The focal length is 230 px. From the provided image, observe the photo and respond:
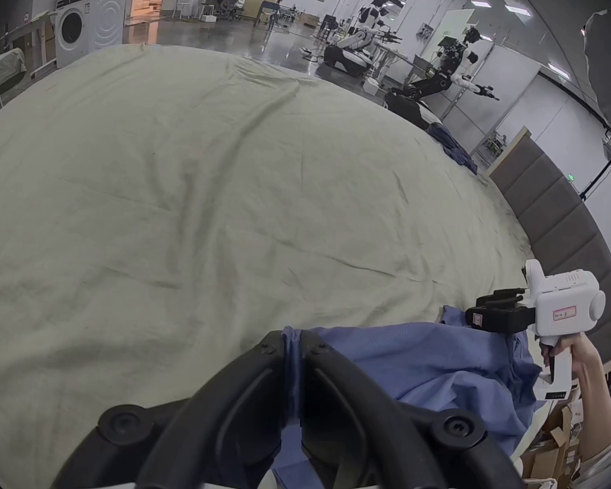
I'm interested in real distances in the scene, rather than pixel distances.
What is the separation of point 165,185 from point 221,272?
124 millimetres

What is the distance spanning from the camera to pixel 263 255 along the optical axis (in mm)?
222

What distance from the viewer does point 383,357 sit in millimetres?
180

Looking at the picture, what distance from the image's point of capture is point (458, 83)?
5.164 feet

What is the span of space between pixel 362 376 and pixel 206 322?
0.457 feet

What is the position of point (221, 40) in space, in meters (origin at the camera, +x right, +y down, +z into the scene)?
(-1.282, -3.234, 2.483)

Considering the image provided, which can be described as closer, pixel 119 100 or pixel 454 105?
pixel 119 100

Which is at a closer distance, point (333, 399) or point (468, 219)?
point (333, 399)

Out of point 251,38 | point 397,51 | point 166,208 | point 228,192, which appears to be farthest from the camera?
point 251,38

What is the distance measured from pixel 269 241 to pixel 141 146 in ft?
0.726

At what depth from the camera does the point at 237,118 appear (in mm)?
343

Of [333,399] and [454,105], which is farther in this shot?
[454,105]

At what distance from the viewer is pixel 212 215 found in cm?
22.3

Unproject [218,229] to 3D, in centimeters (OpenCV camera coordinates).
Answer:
(-8.7, -1.5, 21.8)

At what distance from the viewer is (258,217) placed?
24.5 cm

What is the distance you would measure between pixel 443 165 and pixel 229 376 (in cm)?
82.4

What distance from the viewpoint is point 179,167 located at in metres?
0.239

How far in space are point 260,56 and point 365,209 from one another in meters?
3.169

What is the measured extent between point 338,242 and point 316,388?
204 millimetres

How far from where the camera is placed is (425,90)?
188.3 cm

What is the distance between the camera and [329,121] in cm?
46.9

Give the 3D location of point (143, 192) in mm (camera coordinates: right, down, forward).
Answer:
(-176, -56, 203)

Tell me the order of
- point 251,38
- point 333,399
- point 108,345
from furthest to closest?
point 251,38
point 108,345
point 333,399
